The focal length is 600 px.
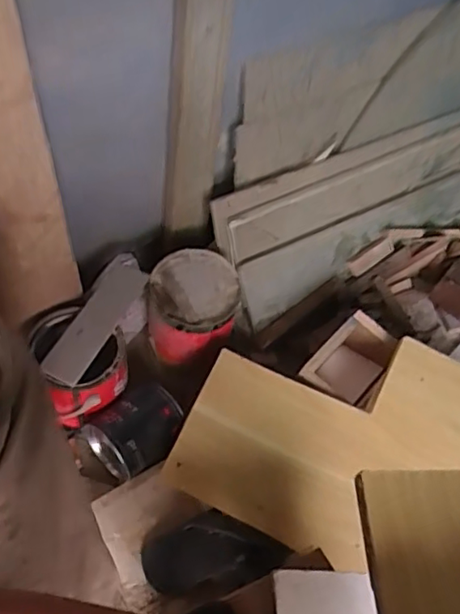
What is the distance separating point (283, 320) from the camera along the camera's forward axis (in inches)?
45.21

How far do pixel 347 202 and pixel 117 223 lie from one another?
0.440m

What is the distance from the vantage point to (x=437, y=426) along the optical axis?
0.934 m

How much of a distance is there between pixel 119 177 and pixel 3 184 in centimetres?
28.7

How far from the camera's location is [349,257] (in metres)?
1.211

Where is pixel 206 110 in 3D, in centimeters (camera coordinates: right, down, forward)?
(-4.1, -30.9, 100.5)

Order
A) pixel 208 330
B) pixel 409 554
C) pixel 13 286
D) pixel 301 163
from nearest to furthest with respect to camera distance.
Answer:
1. pixel 409 554
2. pixel 13 286
3. pixel 208 330
4. pixel 301 163

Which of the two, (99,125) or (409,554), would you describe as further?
(99,125)

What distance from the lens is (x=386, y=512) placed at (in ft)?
1.290

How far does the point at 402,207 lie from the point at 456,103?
0.755ft

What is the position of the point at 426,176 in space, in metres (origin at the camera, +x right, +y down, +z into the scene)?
(0.393, -0.256, 1.285)

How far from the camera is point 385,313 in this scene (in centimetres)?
121.4

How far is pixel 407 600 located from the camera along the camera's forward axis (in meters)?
0.368

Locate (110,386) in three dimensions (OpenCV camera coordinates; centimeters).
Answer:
(-18.4, 12.5, 90.9)

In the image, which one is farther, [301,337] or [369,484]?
[301,337]

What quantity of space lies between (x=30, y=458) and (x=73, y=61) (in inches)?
21.81

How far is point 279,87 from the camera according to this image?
1.070 meters

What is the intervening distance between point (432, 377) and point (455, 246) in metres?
0.443

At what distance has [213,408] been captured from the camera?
936mm

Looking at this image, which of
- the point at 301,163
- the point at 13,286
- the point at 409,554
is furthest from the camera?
the point at 301,163

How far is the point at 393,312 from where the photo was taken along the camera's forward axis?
1222 millimetres

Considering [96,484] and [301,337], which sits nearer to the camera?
[96,484]

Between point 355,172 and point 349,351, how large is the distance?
0.355 m
